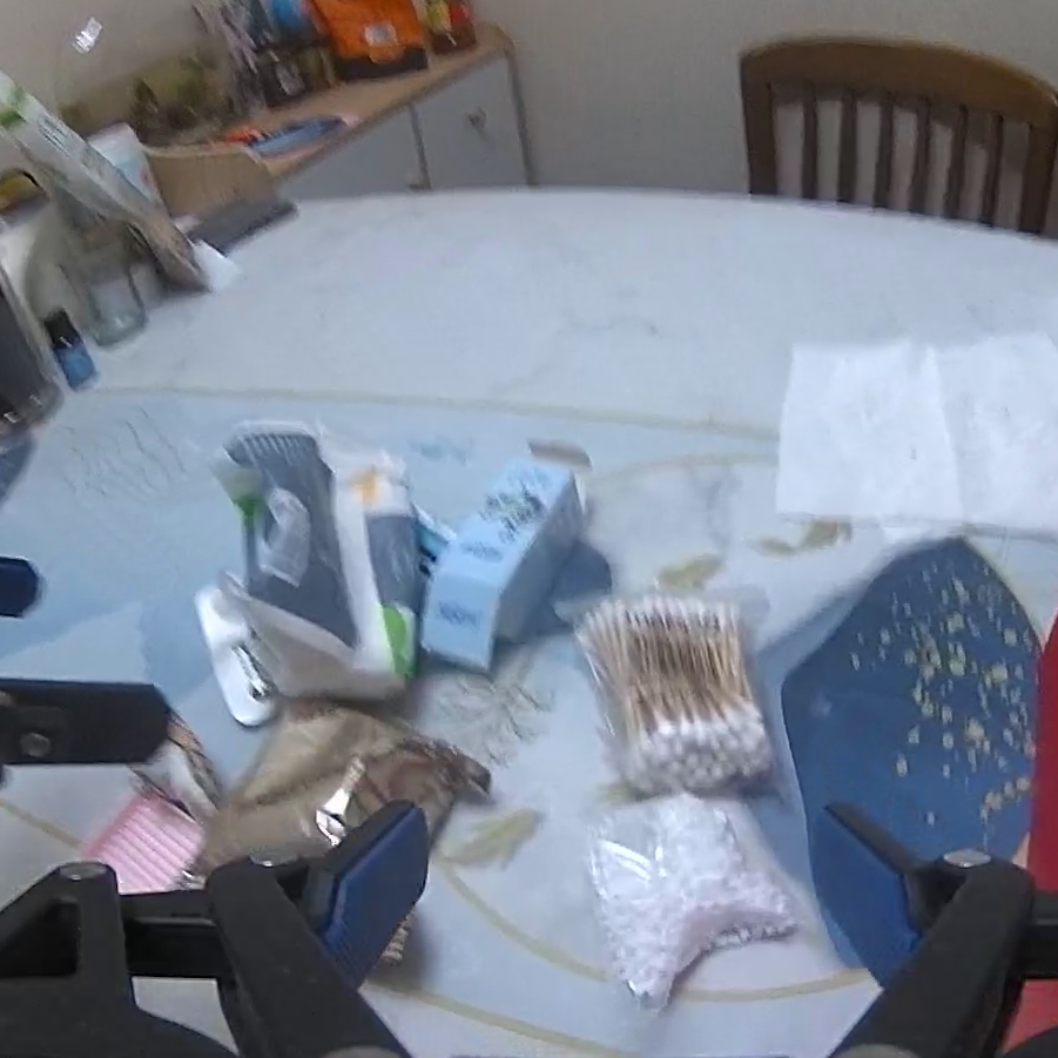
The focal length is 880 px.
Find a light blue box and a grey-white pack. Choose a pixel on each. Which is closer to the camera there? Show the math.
Light blue box: pixel (505, 565), depth ≈ 31.1 cm
Grey-white pack: pixel (312, 565), depth ≈ 28.0 cm
Comparison: 28.0 < 31.1
Closer to the camera: grey-white pack
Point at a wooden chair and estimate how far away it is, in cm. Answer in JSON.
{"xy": [900, 119], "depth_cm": 102.9}
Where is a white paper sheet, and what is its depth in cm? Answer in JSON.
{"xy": [936, 433], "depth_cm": 38.4}
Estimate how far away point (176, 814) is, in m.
0.28
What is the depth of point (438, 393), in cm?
44.3
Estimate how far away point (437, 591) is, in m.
0.31
